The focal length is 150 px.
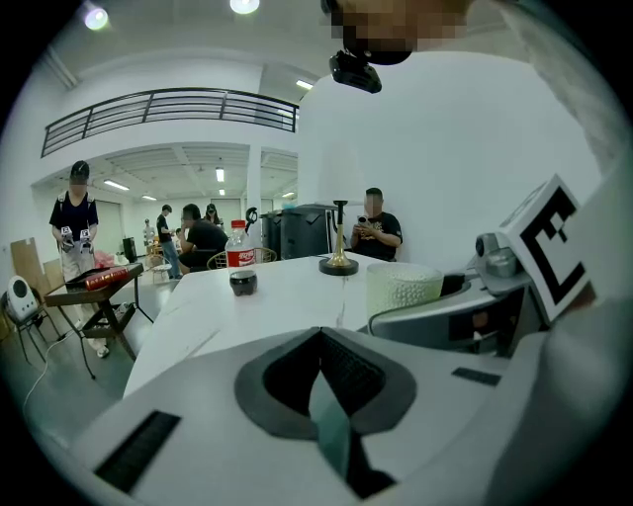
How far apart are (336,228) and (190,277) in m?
1.328

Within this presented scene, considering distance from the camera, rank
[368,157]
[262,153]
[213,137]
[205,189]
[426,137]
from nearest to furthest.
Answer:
[426,137] < [368,157] < [213,137] < [262,153] < [205,189]

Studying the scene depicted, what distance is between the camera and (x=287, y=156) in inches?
111.47

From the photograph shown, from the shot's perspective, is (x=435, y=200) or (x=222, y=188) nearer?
(x=435, y=200)

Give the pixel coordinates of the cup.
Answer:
[402, 292]

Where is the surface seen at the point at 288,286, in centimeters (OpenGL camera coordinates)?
(-6.9, -7.8, -35.3)

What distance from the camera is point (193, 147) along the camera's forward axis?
6.167 feet

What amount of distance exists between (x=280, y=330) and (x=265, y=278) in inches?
8.79

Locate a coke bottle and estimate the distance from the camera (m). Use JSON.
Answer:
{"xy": [241, 283], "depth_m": 0.277}

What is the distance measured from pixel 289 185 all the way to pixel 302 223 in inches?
172.31

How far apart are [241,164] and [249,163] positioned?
138.9 cm

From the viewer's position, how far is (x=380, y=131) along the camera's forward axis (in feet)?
4.076

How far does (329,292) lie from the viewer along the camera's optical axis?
0.327 m

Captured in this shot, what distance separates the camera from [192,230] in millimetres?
1332

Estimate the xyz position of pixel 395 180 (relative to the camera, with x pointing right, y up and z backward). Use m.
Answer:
(0.740, 0.699, -1.237)

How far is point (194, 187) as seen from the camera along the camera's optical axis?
13.731 feet

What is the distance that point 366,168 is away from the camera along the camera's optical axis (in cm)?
147.0

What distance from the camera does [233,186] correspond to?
15.900 ft
